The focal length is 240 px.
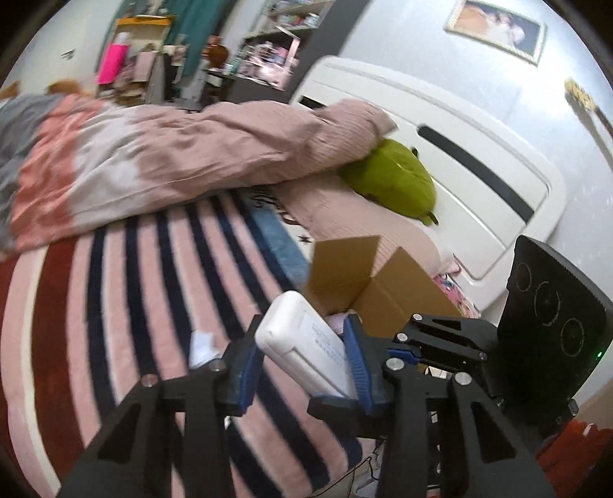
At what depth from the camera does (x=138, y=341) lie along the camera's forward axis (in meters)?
0.24

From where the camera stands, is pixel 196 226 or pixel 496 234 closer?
pixel 196 226

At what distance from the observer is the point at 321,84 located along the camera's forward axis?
106.3cm

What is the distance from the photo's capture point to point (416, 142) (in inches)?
29.35

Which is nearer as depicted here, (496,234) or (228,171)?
(228,171)

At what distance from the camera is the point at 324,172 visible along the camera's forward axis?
0.71m

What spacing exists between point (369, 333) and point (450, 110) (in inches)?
33.23

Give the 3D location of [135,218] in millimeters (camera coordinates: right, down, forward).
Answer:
(-350, -84, 388)

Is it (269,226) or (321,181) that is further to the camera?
(321,181)

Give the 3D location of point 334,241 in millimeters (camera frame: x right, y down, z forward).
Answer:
(35, -22, 283)

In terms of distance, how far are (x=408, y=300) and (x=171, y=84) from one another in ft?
6.99

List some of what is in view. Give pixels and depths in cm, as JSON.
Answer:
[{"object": "white headboard", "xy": [460, 153], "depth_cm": 63.0}, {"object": "open cardboard box", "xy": [368, 284], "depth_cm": 37.3}, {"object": "white rectangular power bank", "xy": [303, 343], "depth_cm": 8.8}, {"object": "striped cover", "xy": [134, 287], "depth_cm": 29.1}, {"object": "green plush toy", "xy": [391, 176], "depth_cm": 64.6}, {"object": "crumpled white paper", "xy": [201, 345], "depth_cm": 27.3}]

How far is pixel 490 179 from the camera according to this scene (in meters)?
0.56

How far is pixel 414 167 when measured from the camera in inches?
25.60

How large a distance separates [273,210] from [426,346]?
544 millimetres

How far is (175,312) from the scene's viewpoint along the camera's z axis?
0.30 meters

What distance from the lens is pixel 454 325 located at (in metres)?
0.14

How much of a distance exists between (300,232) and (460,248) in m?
0.54
